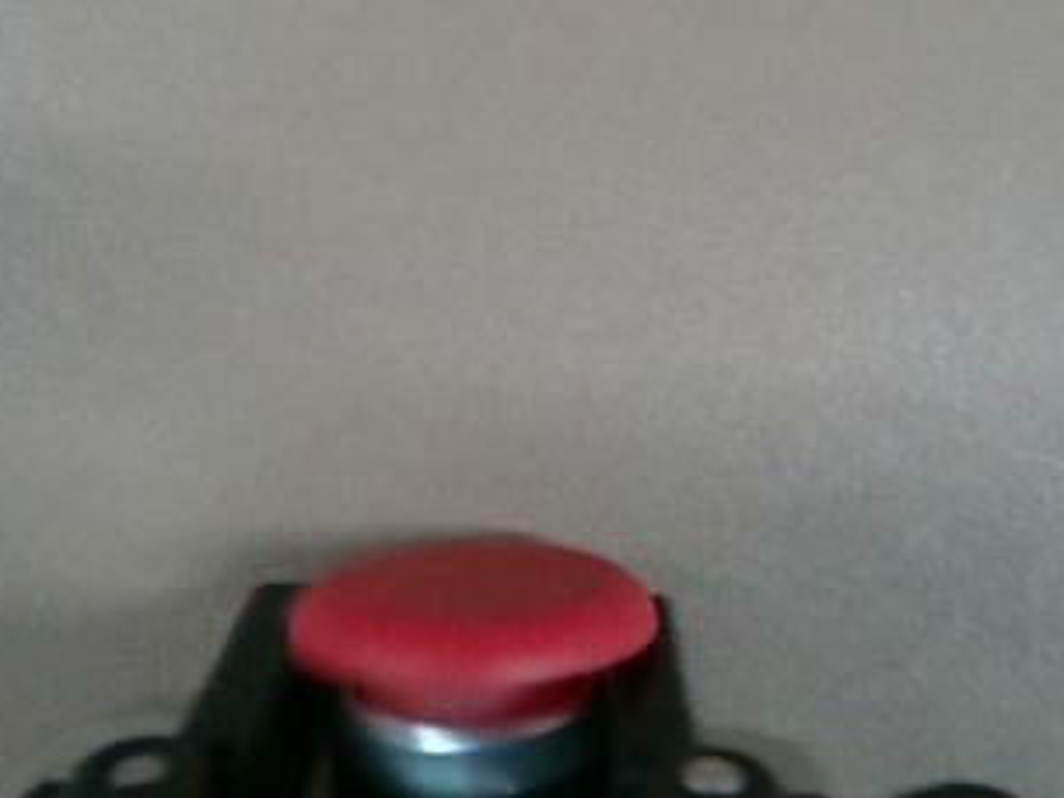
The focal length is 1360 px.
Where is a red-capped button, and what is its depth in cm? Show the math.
Pixel: (491, 631)
Edges: (295, 658), (652, 607)
Apparent size = √((652 - 295)² + (658 - 607)²) = 361 px
Physical size ≈ 3.7 cm
Distance from the camera = focal length × physical size / apparent size = 1360 × 3.7 / 361 = 13.9 cm
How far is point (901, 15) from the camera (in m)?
0.17
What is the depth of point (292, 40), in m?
0.16
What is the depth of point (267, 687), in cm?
13.7
